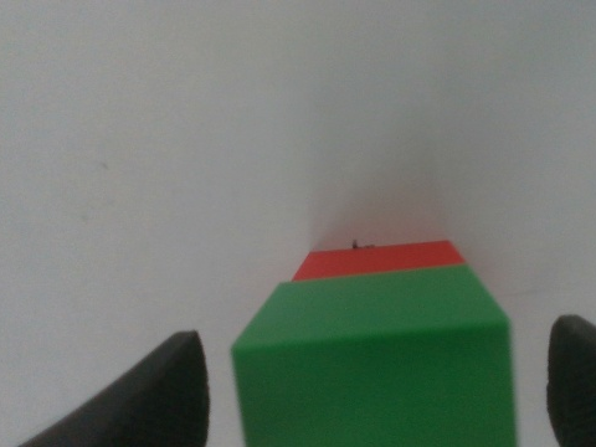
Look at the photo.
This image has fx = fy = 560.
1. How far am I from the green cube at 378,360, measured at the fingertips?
0.021 meters from the fingertips.
